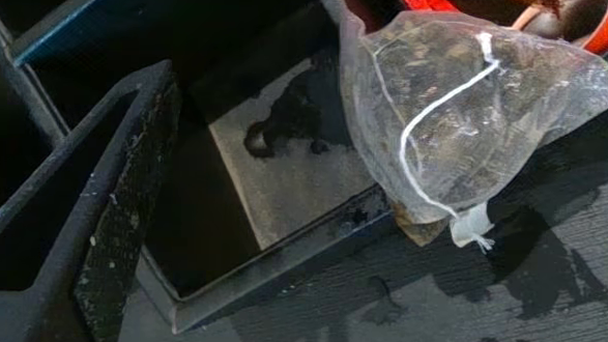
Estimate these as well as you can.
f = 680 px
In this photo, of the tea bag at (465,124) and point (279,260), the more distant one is point (279,260).
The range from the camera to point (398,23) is 13 cm.
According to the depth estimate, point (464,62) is 12 cm from the camera.
